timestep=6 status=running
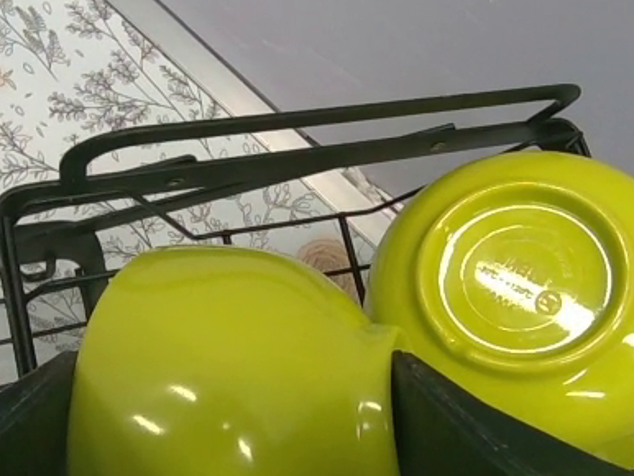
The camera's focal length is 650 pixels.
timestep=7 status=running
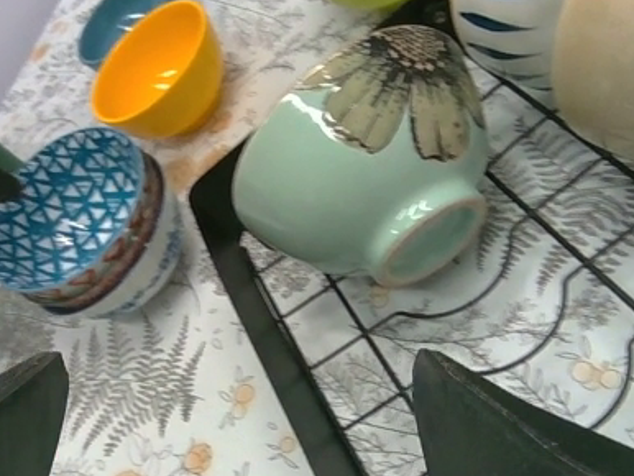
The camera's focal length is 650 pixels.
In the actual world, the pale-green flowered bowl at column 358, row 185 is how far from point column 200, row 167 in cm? 24.9 cm
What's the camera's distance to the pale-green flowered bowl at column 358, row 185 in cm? 24.5 cm
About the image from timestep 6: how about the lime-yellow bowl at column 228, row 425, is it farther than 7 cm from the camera yes
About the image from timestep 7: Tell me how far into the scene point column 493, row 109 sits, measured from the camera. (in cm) 35.9 cm
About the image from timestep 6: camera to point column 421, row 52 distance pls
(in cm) 29.6 cm
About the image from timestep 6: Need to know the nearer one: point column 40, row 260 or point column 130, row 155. point column 40, row 260
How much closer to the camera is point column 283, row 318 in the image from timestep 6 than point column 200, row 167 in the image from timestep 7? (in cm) 33.1 cm
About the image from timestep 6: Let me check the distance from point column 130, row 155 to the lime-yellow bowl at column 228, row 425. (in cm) 22.1 cm
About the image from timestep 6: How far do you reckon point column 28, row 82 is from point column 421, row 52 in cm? 18.6 cm
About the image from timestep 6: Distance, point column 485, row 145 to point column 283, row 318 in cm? 13.3 cm
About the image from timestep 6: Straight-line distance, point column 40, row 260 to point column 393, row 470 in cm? 18.6 cm
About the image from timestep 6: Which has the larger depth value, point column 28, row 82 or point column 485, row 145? point column 28, row 82
